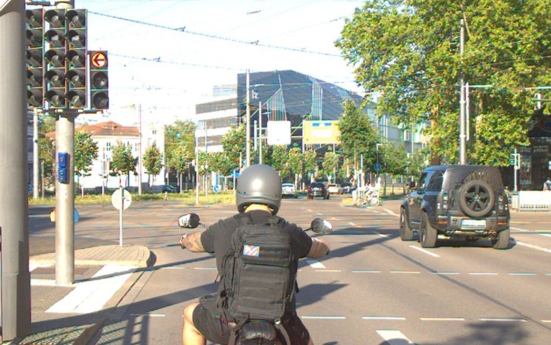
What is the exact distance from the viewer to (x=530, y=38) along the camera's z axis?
60.5 m

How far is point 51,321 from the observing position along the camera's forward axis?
10.1m

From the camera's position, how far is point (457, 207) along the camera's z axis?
71.9 ft

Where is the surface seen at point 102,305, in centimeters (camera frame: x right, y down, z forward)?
(-209, 153, 1161)

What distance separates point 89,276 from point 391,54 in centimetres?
5203

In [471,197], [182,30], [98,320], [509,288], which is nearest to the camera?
[98,320]

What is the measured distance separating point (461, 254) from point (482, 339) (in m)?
11.4

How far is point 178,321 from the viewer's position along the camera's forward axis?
10664 mm

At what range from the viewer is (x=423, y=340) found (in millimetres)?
9512

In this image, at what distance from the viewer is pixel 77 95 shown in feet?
44.4

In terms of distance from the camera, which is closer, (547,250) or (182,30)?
(547,250)

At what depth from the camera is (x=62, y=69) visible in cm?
1356

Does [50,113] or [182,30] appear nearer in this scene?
[50,113]

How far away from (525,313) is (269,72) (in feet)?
83.3

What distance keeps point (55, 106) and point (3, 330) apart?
237 inches

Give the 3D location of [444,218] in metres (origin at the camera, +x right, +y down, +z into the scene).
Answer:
(3.82, 0.98, 22.10)

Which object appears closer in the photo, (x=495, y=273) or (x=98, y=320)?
(x=98, y=320)

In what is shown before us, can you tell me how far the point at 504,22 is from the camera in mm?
61019

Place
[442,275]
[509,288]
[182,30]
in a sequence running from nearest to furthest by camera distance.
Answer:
[509,288] < [442,275] < [182,30]

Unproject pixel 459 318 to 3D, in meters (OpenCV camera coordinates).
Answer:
(2.10, 1.60, 11.15)

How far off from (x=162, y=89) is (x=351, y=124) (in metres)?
32.4

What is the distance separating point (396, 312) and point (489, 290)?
3100 mm

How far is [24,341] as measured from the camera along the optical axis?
8451 millimetres
